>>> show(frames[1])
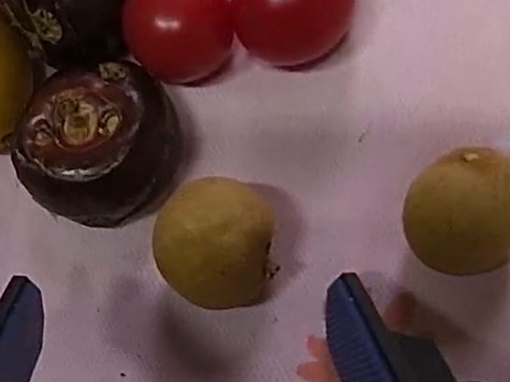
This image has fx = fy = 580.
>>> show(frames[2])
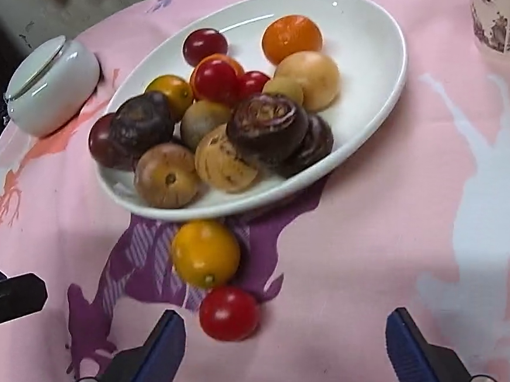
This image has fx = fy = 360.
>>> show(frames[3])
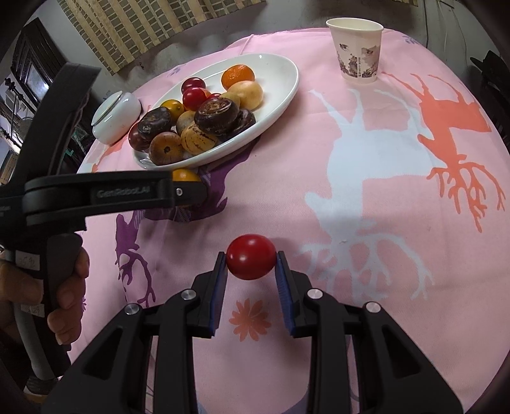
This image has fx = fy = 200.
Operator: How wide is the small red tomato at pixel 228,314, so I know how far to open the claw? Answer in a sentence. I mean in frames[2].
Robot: I'd say 3.2 centimetres.
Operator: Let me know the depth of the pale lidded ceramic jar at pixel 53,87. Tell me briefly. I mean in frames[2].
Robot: Roughly 33.3 centimetres from the viewpoint.
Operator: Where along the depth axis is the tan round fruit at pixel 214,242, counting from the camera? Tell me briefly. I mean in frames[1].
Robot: Estimated at 11.8 centimetres.
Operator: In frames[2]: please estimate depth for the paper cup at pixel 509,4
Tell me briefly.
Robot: 16.9 centimetres.
